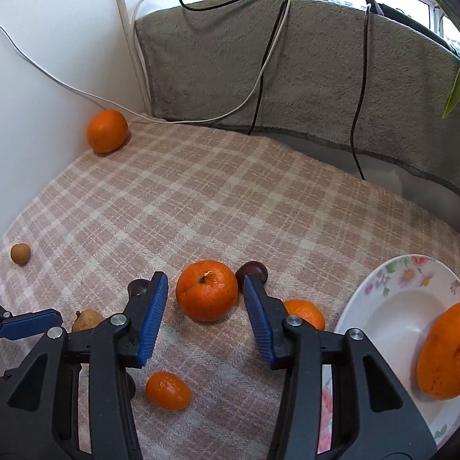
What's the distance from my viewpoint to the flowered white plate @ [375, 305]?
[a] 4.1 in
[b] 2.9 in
a
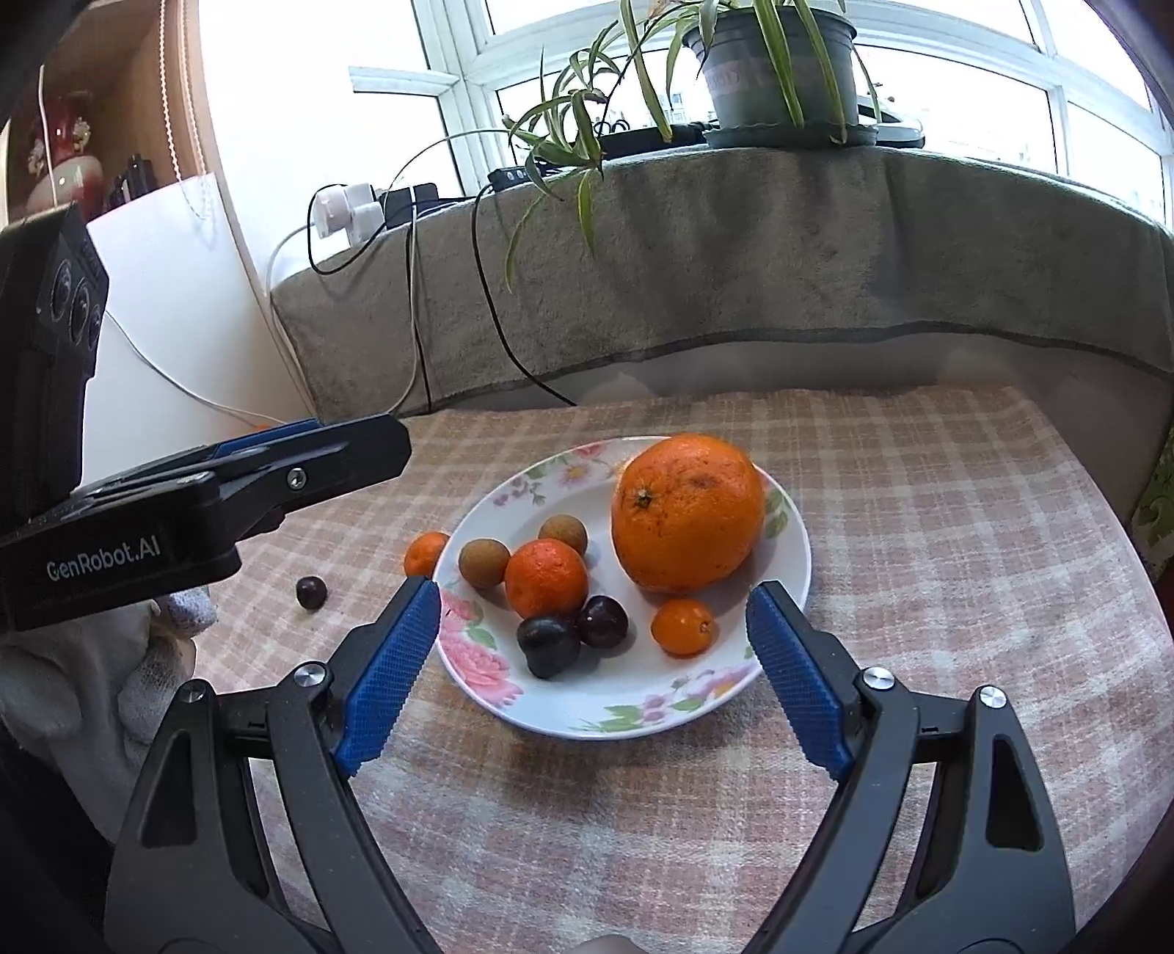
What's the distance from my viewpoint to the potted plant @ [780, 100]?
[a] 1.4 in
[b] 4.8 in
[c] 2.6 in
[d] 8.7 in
d
